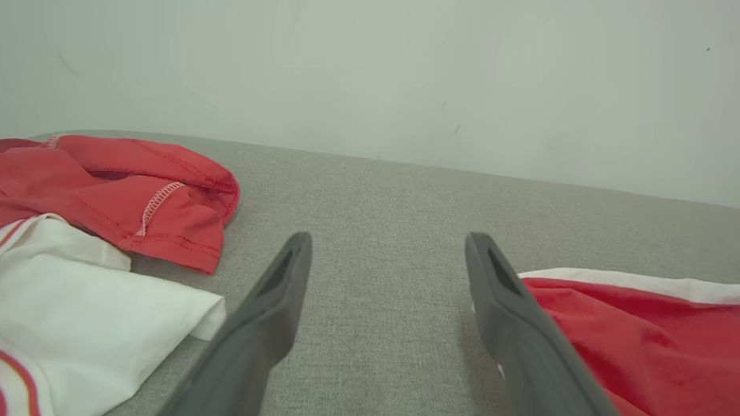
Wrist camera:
how far away is the spot at pixel (531, 183) from the camera in this shot
Answer in centimeters. A rough figure will do.

That's 45 cm.

How far does the camera sit from the garment located at (694, 375), in centimeters? A rough figure will do.

It's 20 cm away.

Is it the spot at pixel (664, 408) or the spot at pixel (62, 150) that's closer to the camera?

the spot at pixel (664, 408)

By how much does the camera's distance to the spot at pixel (360, 279) exceed its distance to the spot at pixel (649, 355), in centimeters? A rough figure will do.

Depth difference is 6 cm.

Please tell me the depth of the spot at pixel (321, 309) as seen from the camera. Answer in centimeters. A rough figure will do.

Close to 23 cm.

Any idea how far the garment located at (694, 375) is from the spot at pixel (62, 150), in centimeters? A rough figure will do.

I'd say 42 cm.

How far off is the spot at pixel (317, 373) from whoever took this picture, in centimeters? A rough figure will do.

Around 20 cm.

